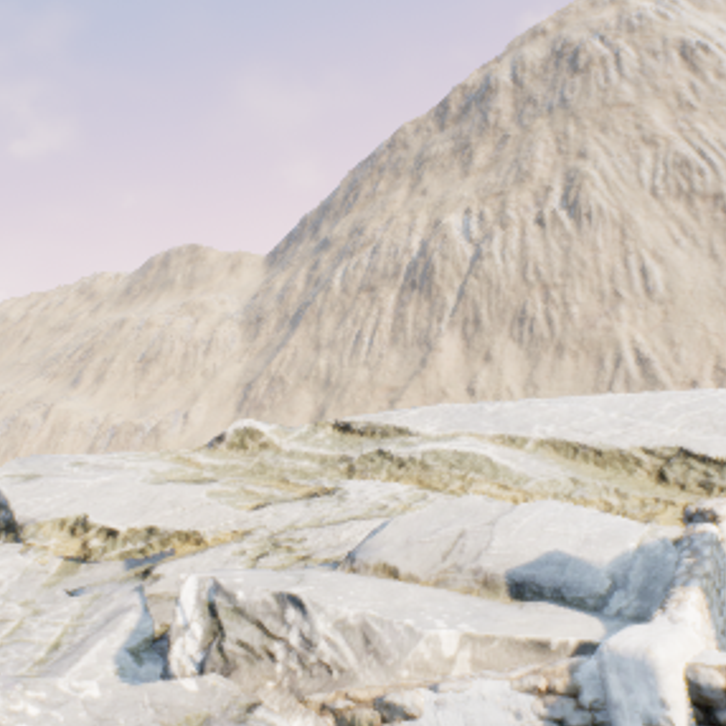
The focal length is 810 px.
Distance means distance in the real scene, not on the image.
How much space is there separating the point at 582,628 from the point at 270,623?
3.71 m

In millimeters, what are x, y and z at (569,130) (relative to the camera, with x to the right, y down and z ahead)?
(18727, -20999, 74286)

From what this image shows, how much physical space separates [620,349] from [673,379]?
4462mm

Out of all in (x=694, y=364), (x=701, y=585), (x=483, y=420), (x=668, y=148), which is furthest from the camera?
(x=668, y=148)

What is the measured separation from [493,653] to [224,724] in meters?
2.99

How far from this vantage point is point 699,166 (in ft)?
200

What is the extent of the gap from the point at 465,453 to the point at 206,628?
967 centimetres

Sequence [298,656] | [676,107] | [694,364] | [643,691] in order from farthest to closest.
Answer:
[676,107], [694,364], [298,656], [643,691]

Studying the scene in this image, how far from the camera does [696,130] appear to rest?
65038mm

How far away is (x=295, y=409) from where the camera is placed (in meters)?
63.8

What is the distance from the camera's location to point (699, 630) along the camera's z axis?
850cm

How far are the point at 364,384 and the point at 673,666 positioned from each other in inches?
2157

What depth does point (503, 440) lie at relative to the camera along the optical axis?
1846 cm

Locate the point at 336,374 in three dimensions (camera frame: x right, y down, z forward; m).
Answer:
(-2.19, 1.00, 65.40)

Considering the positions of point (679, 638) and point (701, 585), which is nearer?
point (679, 638)

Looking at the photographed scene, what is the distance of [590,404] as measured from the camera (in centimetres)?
2018

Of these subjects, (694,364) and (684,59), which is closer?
(694,364)

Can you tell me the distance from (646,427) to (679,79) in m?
62.3

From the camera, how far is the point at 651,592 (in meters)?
10.9

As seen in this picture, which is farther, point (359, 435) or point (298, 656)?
point (359, 435)

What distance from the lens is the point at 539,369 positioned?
5320cm

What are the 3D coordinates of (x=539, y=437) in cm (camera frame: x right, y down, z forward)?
(396, 171, 1838)

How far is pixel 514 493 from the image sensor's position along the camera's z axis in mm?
17013
